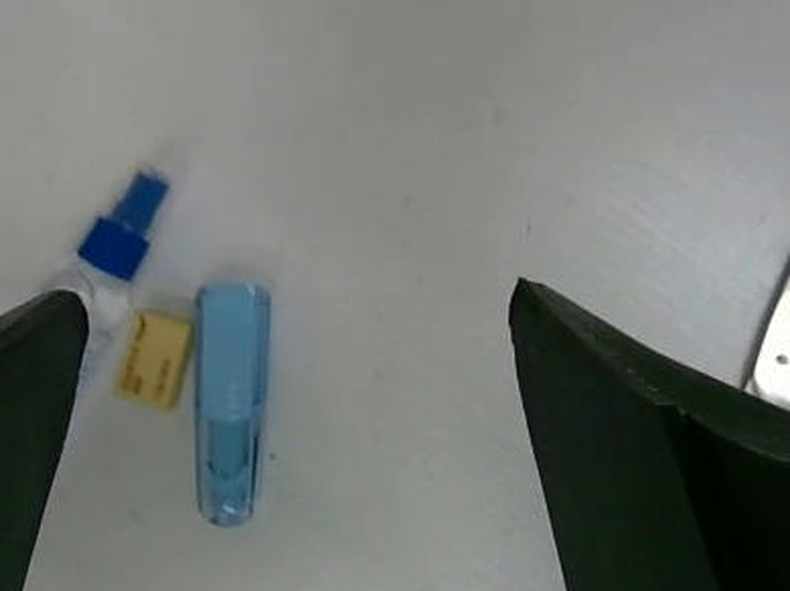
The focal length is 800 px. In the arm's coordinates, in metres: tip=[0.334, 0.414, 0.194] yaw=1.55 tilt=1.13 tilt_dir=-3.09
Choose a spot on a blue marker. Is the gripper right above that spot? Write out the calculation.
Blue marker: at (231, 399)
Spot straight below the gripper: (377, 351)
Gap right in the picture ≈ -0.051 m
Gap up in the picture ≈ -0.016 m
Picture right, in the arm's axes = (cos(yaw), sin(yaw)) = (cos(1.55), sin(1.55)) = (0.021, 1.000)
Picture up, in the arm's axes = (-sin(yaw), cos(yaw)) = (-1.000, 0.021)
Move = gap right × picture right + gap up × picture up = -0.051 × (0.021, 1.000) + (-0.016) × (-1.000, 0.021) = (0.015, -0.051) m
Target = tip + move = (0.334, 0.414) + (0.015, -0.051) = (0.349, 0.363) m
Length of the move = √(0.015² + (-0.051)²) = 0.053 m
Lined up (within 0.02 m)? 0.053 ≥ 0.02, so no
